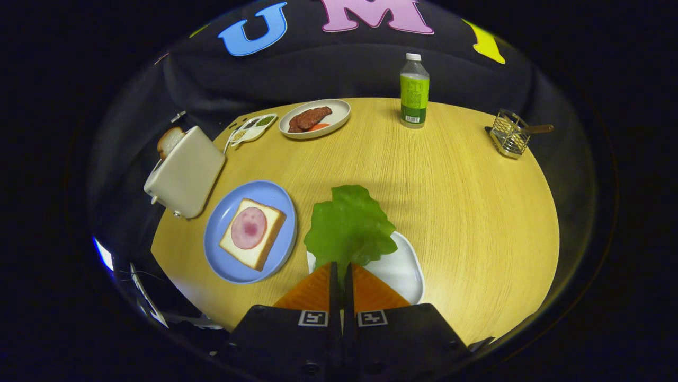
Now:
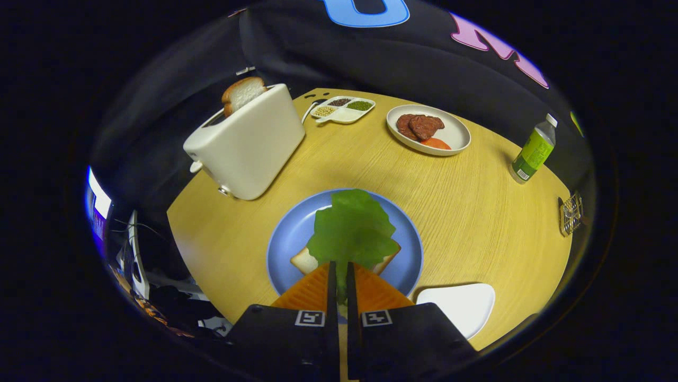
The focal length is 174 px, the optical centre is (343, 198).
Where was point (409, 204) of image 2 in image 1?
[294, 181]
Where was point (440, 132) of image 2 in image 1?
[328, 117]
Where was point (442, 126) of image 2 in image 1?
[328, 112]
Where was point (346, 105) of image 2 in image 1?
[255, 124]
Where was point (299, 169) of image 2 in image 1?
[224, 184]
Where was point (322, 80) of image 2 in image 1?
[242, 108]
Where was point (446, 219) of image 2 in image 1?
[327, 181]
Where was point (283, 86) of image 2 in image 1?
[196, 127]
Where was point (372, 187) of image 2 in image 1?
[268, 178]
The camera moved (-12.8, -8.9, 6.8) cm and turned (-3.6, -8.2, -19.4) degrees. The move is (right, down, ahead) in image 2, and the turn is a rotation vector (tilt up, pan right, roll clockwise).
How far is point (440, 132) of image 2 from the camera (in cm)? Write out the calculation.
In image 1: (328, 117)
Lens distortion: too large to triangulate
Estimated depth ≈ 34.0 cm
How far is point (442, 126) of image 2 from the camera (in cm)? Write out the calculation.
In image 1: (328, 112)
Lens distortion: too large to triangulate
Estimated depth ≈ 34.4 cm
